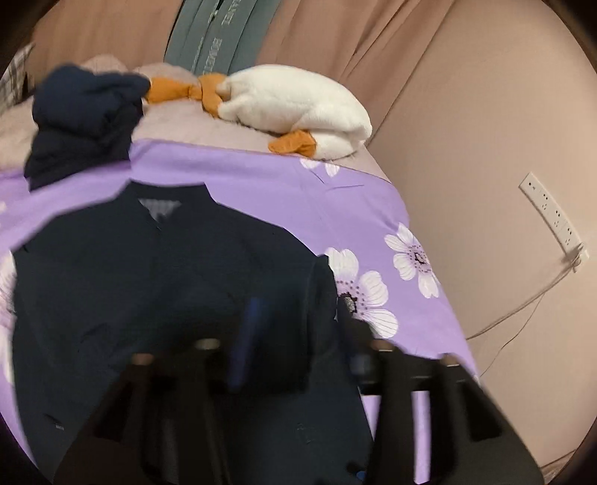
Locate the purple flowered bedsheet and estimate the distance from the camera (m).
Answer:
(284, 187), 0.552 m

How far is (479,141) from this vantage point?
71.2 cm

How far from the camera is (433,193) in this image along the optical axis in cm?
96.5

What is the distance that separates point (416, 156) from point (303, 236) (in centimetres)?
95.6

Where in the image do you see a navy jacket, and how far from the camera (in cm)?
(149, 280), 27.5 cm

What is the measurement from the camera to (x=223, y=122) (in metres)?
0.55

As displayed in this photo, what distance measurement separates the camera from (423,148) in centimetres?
100.5

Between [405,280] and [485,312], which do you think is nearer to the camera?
[405,280]

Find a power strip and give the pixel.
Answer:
(552, 216)

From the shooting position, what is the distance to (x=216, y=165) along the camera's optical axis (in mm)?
483

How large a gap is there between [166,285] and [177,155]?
0.31 m

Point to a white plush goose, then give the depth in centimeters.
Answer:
(299, 108), 54.2 centimeters

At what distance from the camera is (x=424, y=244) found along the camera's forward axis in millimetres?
1008

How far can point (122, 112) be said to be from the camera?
33.2cm

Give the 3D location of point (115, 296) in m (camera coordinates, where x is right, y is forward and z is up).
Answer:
(-0.249, 0.231, -0.072)

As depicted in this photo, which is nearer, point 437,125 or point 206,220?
point 206,220

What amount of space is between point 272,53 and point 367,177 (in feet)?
2.68

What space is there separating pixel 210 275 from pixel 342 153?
55.1 centimetres

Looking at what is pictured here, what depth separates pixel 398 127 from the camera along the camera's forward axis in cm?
114.5

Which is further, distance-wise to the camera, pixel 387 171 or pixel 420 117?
pixel 387 171

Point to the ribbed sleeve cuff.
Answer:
(322, 293)

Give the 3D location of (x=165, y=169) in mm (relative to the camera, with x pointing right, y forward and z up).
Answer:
(-296, 428, 163)
